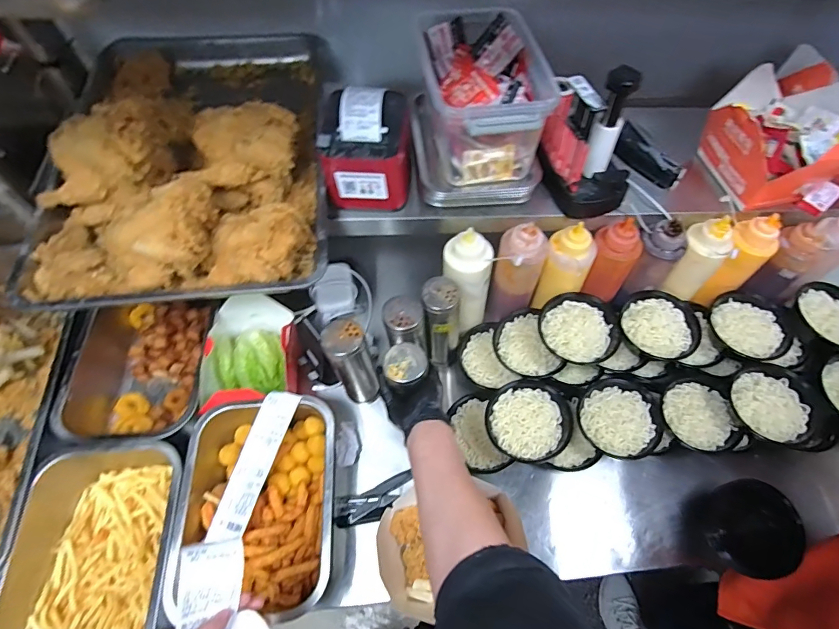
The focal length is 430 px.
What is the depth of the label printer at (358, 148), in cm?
66.6
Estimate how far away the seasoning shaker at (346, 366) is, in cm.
71.4
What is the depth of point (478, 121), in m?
0.607
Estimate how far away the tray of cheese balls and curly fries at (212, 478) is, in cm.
65.3
